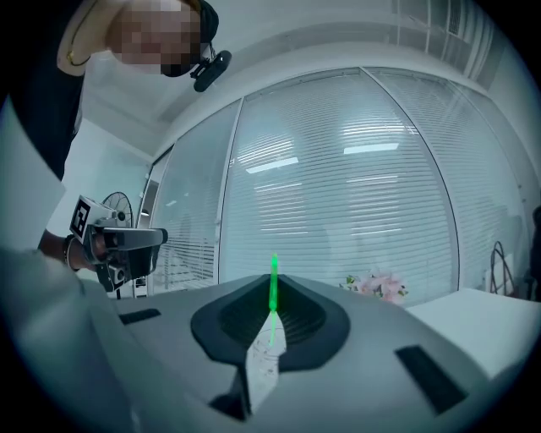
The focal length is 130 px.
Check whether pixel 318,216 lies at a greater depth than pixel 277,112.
no
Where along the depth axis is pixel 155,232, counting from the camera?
roughly 14.9 cm
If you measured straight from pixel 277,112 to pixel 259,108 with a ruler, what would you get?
roughly 19.2 cm
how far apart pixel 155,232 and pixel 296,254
roughly 45.0 cm
